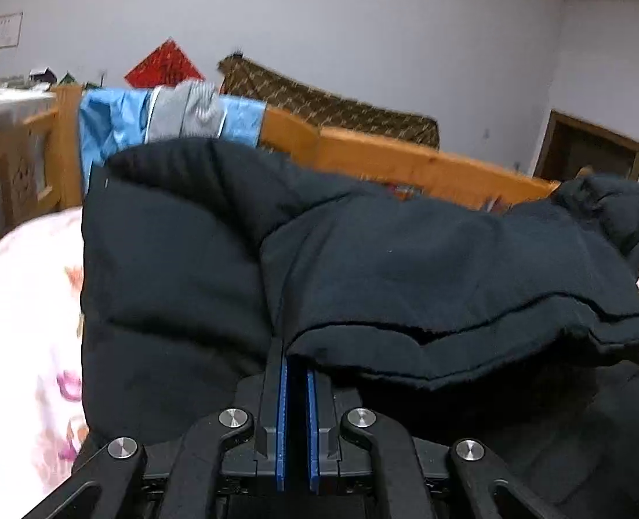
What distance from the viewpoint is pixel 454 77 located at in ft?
6.391

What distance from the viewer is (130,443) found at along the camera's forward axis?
60mm

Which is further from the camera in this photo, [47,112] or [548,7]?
[548,7]

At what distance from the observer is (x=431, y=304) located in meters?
0.106

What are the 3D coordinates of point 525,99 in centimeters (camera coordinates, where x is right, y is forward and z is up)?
(158.3, 213.9, 118.6)

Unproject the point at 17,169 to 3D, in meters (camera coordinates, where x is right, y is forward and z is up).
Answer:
(-0.532, 0.438, 0.157)

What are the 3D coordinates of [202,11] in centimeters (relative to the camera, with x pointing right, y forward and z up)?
(-56.7, 138.0, 125.3)

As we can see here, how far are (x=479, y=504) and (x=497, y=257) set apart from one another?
0.297ft

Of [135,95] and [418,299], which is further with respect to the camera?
[135,95]

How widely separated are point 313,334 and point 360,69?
2026 mm

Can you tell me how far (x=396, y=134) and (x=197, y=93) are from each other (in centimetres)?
157.3

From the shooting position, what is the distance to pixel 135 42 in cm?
134.8

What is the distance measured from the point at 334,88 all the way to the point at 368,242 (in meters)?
1.939

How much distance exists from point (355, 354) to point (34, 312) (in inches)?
9.20

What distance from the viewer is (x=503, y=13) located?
175.3 cm

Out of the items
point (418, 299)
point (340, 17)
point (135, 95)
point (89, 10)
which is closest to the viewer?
point (418, 299)

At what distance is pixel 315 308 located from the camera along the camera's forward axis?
100mm

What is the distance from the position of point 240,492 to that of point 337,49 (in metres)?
2.027

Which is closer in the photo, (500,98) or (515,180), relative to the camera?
(515,180)

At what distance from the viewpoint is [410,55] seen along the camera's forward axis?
180.7cm

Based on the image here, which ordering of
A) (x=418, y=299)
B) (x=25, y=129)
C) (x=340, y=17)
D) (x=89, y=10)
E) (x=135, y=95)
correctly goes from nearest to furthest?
(x=418, y=299) → (x=25, y=129) → (x=135, y=95) → (x=89, y=10) → (x=340, y=17)

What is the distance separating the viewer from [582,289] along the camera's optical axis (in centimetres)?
10.6

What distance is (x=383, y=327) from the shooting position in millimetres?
99
